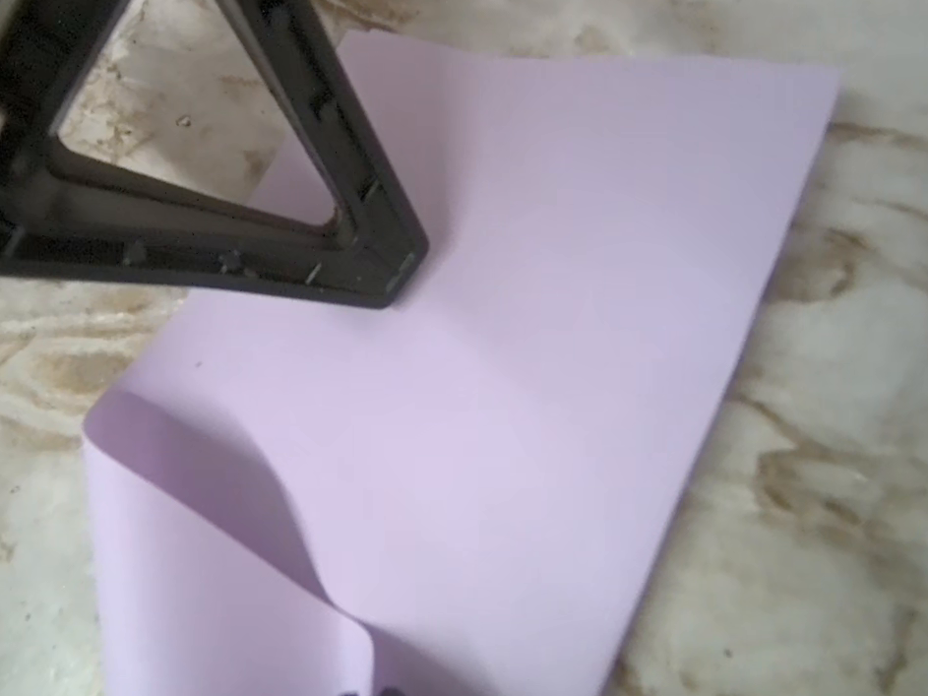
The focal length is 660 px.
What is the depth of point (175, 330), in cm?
13.6
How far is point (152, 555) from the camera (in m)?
0.119
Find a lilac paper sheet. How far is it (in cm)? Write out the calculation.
Location: (380, 495)
Edge pixels: (132, 367), (647, 573)
Size in pixels = sqrt((647 - 132)**2 + (573 - 367)**2) = 555 px
True size ~ 10.0 cm
Depth = focal length * true size / size in pixels = 660 * 10.0 / 555 = 11.9 cm
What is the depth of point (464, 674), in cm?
9.7
